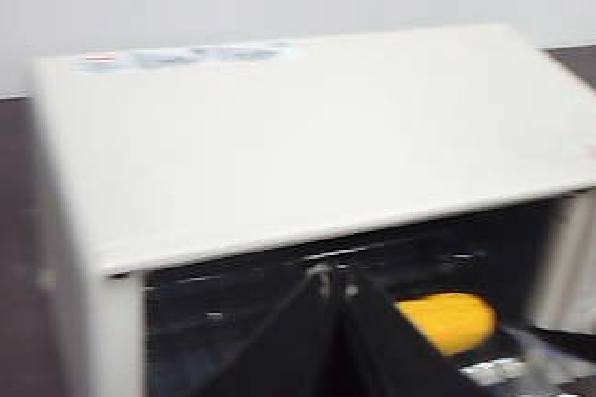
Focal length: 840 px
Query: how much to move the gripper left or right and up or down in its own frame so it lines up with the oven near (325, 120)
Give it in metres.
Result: 0.009 m left, 0.106 m down.
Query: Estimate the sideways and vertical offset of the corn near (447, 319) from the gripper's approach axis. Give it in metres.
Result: 0.067 m right, 0.228 m down.
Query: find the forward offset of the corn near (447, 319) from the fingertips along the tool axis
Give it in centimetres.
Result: 34.2 cm.
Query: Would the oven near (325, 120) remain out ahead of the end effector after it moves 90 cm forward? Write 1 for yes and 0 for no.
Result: 0
